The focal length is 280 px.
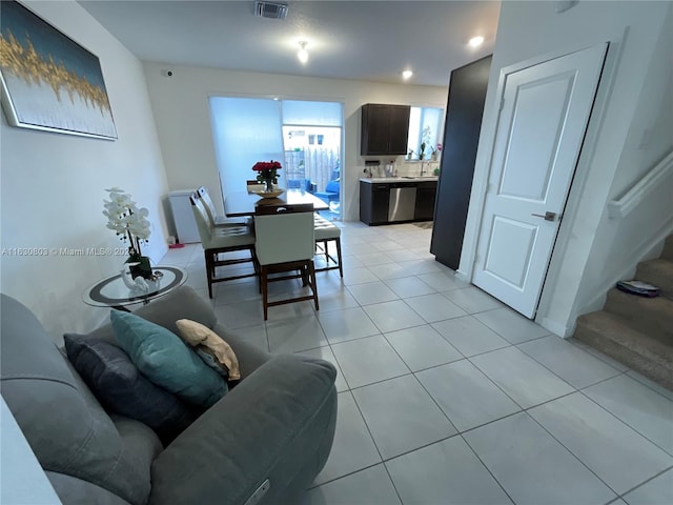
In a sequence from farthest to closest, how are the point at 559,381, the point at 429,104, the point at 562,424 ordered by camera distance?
1. the point at 429,104
2. the point at 559,381
3. the point at 562,424

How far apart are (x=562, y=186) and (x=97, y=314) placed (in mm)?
3632

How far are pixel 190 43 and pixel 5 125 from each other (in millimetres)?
2348

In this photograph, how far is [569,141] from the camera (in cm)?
188

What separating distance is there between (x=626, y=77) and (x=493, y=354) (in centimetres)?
185

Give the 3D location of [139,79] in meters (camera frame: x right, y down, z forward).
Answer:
(-2.56, -2.24, 3.58)

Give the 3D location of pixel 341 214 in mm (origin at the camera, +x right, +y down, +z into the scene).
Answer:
(95, -773, 5559)

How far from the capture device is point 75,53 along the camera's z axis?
217cm

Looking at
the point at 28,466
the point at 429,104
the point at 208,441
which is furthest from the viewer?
the point at 429,104

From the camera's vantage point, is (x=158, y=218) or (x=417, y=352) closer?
(x=417, y=352)

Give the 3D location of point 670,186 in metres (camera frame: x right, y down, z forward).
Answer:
(2.35, -0.46, 1.95)

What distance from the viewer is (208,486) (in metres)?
0.64

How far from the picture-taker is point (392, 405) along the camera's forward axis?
1.56m

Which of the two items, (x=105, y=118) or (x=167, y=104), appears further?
(x=167, y=104)

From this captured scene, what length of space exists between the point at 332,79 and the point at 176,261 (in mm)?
3774

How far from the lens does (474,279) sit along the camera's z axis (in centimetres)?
288

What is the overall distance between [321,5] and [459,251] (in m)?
2.71

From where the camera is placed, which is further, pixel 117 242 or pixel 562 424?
pixel 117 242

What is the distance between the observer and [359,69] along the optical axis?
4.14m

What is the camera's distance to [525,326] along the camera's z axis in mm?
2238

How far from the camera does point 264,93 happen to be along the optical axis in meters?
4.34

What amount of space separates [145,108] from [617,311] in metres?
5.48

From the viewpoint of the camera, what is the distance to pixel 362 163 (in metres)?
5.31
